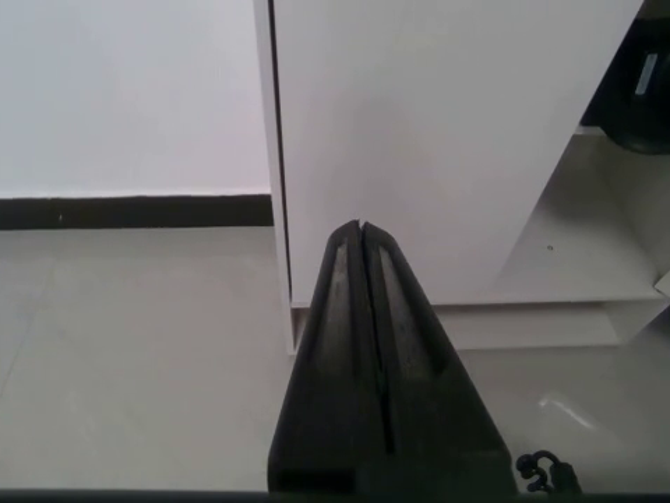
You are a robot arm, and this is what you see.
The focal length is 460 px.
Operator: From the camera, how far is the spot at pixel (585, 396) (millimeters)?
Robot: 686 millimeters from the camera.
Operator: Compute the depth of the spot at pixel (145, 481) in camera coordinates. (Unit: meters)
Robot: Looks like 0.571 meters.
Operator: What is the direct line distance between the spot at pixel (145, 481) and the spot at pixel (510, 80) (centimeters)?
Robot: Estimated: 61.1 centimeters.
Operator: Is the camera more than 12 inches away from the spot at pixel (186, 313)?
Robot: Yes
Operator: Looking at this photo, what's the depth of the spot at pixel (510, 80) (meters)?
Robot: Somewhere near 0.355 meters.
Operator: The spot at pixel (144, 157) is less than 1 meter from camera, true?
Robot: Yes
